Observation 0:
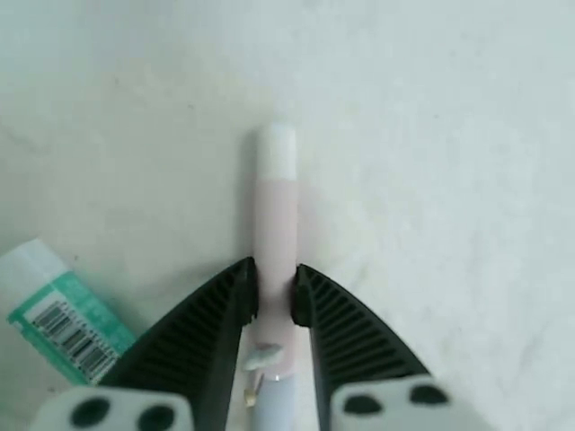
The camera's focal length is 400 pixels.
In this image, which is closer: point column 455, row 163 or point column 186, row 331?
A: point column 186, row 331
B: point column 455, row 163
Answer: A
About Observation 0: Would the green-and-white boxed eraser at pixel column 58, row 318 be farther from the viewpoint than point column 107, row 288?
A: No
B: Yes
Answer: A
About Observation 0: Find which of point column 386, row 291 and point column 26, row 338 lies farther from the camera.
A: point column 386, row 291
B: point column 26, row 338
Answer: A
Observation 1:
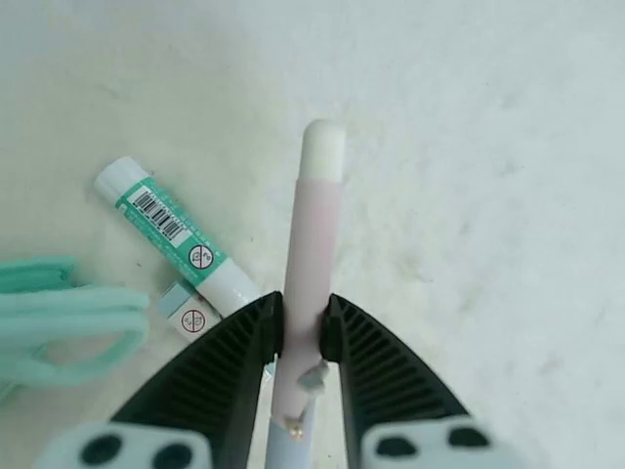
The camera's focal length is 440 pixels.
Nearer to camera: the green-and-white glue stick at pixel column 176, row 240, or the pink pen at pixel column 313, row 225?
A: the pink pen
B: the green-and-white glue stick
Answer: A
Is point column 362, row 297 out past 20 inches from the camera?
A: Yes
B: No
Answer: B
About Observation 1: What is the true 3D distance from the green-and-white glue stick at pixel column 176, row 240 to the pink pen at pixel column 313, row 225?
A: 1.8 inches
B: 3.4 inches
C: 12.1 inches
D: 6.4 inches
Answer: B
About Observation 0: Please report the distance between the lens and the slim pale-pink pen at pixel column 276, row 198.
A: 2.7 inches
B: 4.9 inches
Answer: B
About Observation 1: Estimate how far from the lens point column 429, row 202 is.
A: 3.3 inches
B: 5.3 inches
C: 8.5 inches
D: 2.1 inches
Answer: C
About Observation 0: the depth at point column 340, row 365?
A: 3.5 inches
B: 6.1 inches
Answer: A
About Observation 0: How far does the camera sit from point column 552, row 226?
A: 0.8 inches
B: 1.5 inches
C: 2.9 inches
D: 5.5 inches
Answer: D
